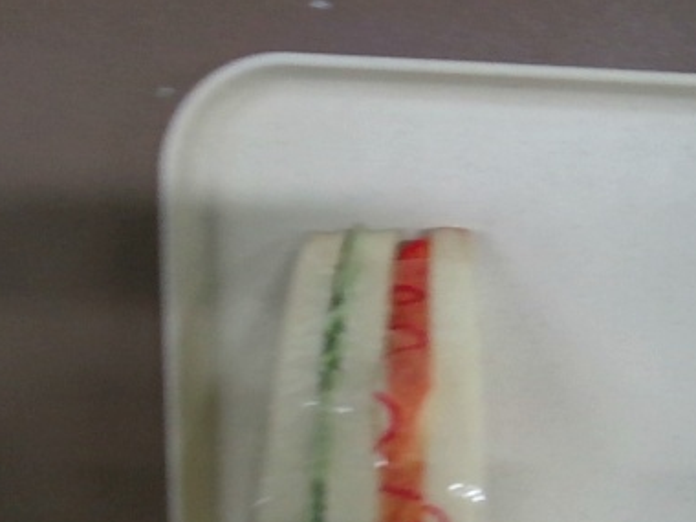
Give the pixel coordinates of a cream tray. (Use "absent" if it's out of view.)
(695, 336)
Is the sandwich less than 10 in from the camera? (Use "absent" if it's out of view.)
yes
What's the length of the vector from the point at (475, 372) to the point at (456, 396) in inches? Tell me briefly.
roughly 0.5 in
